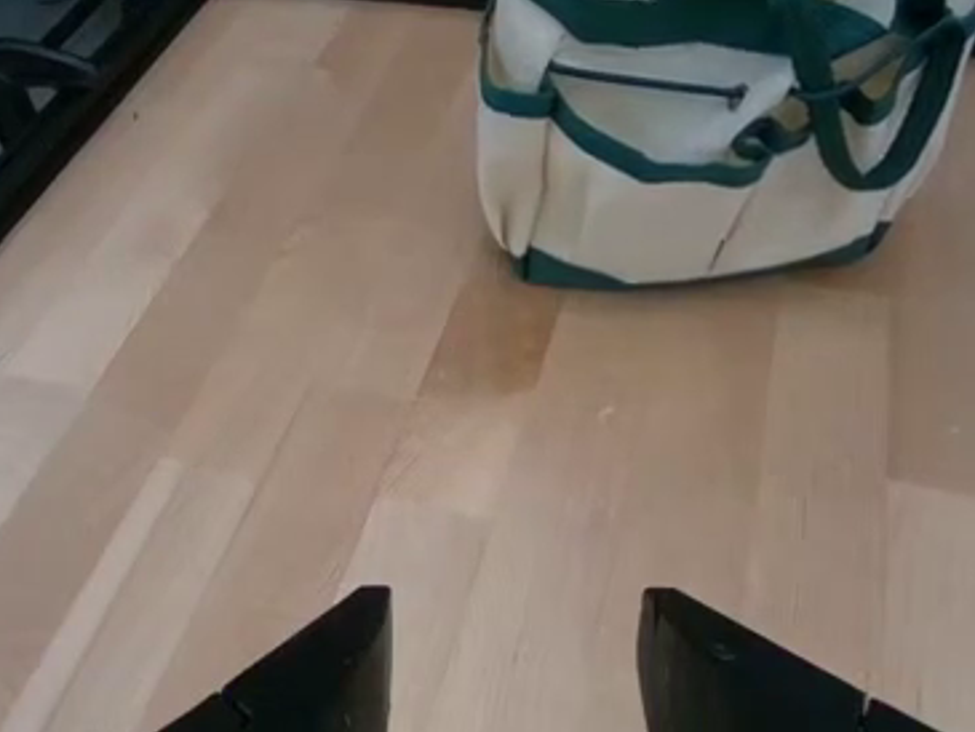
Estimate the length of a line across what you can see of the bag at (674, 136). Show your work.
Actual size ≈ 18.0 cm
Opposite edges: (479, 136), (944, 136)
Size in pixels = 944 - 479 = 465 px
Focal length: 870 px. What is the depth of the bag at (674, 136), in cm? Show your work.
Distance = focal length × actual size / size in pixels = 870 × 18.0 / 465 = 33.7 cm
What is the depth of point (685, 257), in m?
0.37
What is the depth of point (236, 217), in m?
0.44
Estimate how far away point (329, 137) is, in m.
0.48
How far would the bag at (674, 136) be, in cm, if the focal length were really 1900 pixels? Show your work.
Distance = focal length × actual size / size in pixels = 1900 × 18.0 / 465 = 73.5 cm
